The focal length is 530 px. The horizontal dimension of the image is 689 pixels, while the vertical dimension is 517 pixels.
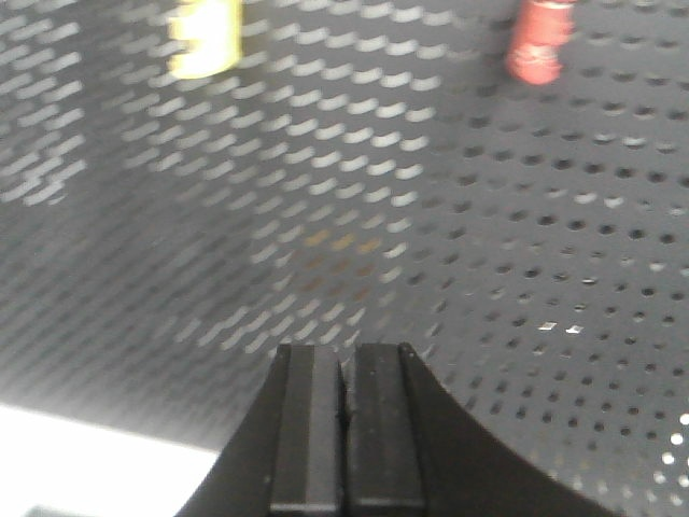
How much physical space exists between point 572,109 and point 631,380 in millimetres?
170

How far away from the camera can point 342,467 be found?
75 mm

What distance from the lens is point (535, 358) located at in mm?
325

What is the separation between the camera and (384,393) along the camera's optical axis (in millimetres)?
93

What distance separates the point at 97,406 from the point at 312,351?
334 millimetres

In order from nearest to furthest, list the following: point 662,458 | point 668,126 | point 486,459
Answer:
point 486,459, point 668,126, point 662,458

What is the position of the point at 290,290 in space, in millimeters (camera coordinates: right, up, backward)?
(-33, -30, -332)

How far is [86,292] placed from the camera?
0.350 meters

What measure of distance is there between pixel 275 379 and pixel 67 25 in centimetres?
28.1

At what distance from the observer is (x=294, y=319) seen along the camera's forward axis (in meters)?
0.339

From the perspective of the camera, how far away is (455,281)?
1.033ft

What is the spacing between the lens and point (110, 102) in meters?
0.305

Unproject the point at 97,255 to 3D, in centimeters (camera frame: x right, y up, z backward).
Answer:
(-15.6, -0.9, -34.1)

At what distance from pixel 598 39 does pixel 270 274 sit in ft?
0.715

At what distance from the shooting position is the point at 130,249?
1.102 ft

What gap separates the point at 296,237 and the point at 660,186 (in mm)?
200

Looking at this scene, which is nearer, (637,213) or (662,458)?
(637,213)

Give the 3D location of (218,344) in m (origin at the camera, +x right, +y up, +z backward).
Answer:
(-0.082, -0.067, -0.351)

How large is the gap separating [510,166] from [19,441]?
1.290 feet

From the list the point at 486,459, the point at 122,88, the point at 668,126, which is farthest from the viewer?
the point at 122,88

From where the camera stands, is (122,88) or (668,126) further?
(122,88)

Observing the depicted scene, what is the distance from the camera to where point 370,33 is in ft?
0.890
